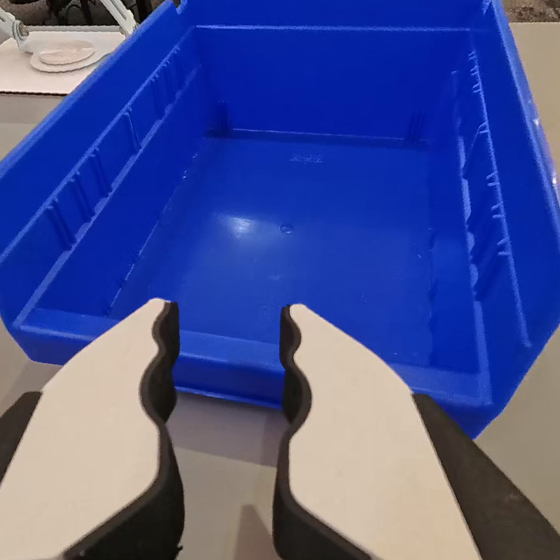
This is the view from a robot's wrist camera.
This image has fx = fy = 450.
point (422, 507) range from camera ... 68 mm
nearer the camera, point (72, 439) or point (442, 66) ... point (72, 439)
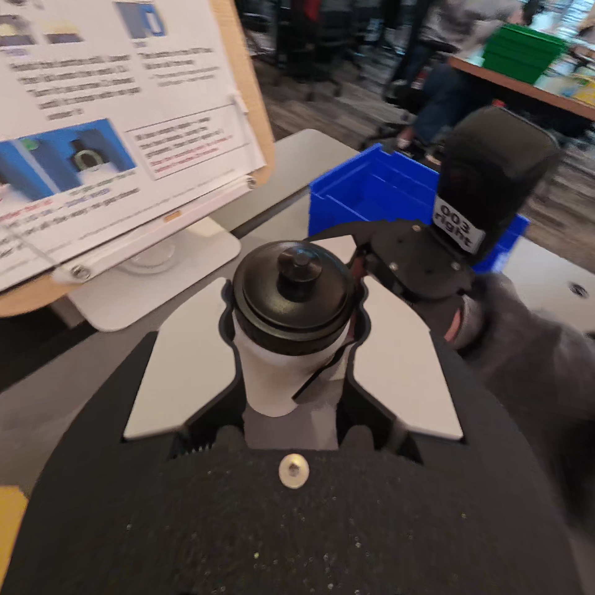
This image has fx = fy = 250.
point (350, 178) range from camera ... 449 mm
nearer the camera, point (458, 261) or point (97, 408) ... point (97, 408)
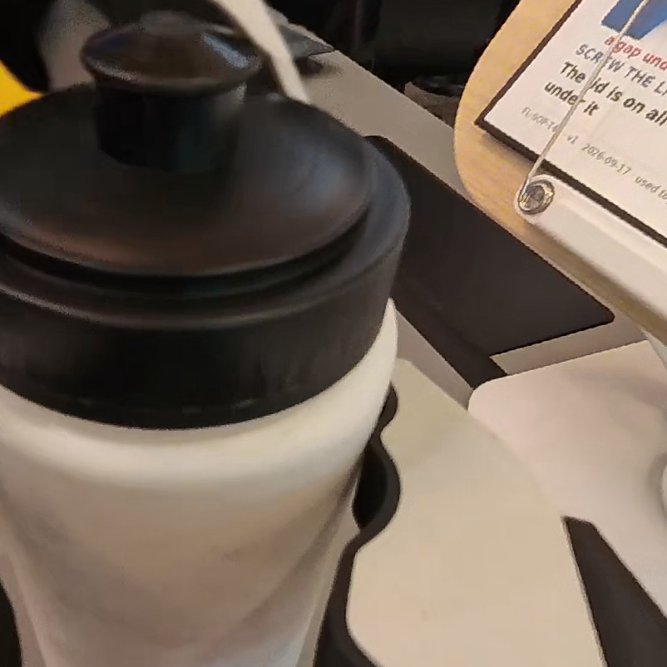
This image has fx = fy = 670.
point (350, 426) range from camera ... 92 mm
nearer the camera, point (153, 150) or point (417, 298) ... point (153, 150)
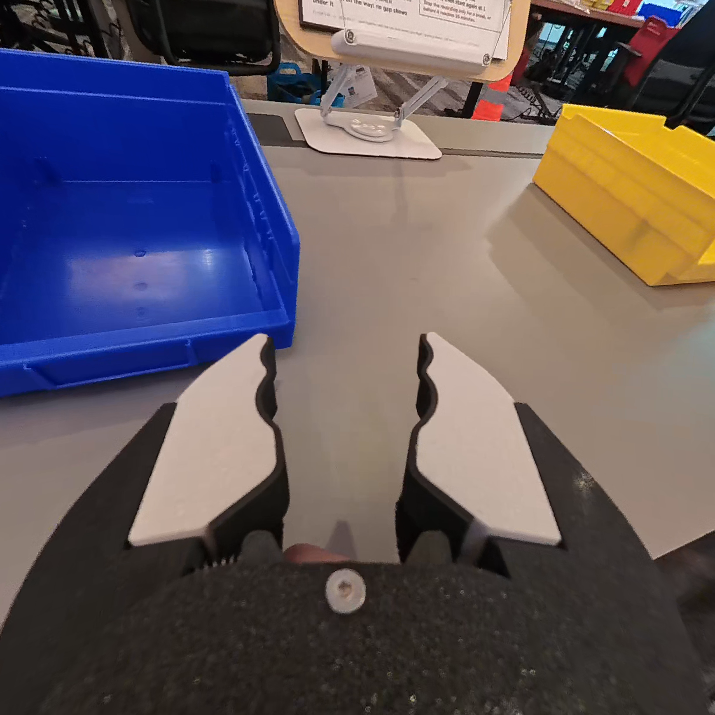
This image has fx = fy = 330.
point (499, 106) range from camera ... 1771 mm
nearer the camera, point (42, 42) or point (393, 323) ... point (393, 323)
